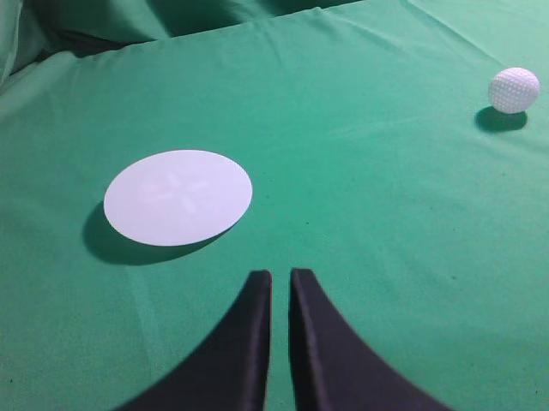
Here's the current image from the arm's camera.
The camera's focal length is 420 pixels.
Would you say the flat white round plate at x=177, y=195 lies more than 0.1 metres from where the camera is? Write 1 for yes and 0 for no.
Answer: 1
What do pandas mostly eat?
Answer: Bamboo
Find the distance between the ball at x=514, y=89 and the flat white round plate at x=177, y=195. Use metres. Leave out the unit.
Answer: 0.296
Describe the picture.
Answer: A pale round plate and a small white dimpled ball sit on a green surface, with dark gripper fingers at the bottom edge.
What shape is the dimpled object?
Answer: It is round like a sphere.
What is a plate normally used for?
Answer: It is normally used for holding or serving food.
